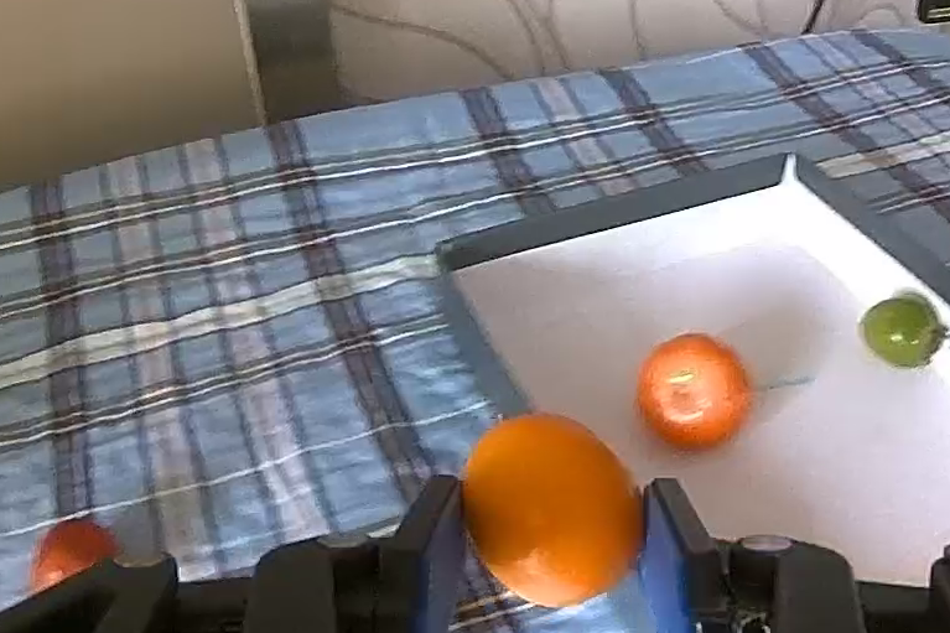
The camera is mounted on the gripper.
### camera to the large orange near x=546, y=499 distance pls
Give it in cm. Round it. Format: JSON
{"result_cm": 14}

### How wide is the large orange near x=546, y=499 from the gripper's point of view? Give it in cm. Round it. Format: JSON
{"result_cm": 3}

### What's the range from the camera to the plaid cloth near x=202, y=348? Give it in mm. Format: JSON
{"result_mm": 373}

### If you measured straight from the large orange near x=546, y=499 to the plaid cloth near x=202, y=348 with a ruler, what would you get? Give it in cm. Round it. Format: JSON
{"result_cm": 28}

